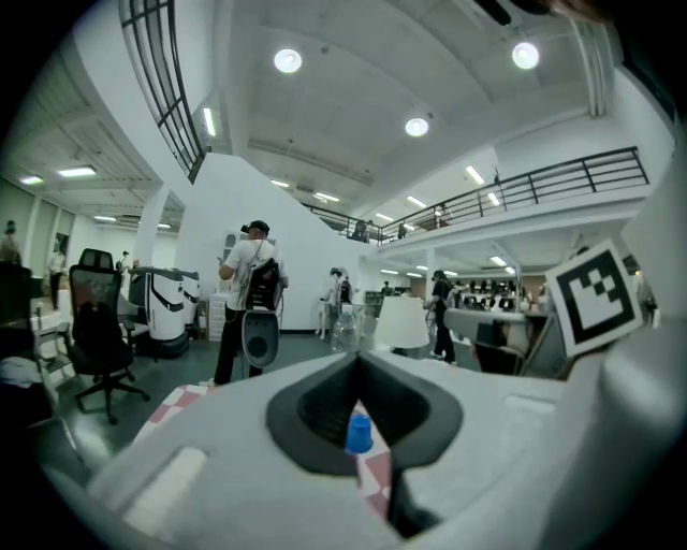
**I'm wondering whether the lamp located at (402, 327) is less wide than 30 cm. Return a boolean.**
True

